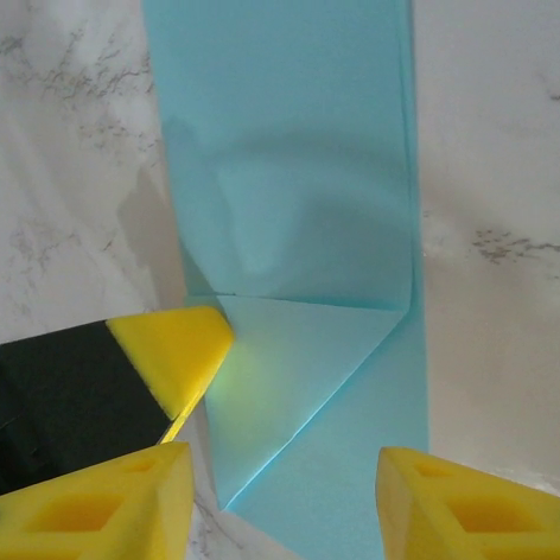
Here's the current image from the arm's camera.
(1) Teleop check — nudging the hand 3.3 centimetres forward, would it still be short of the part-folded teal paper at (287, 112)?
Options: No | Yes
Solution: Yes
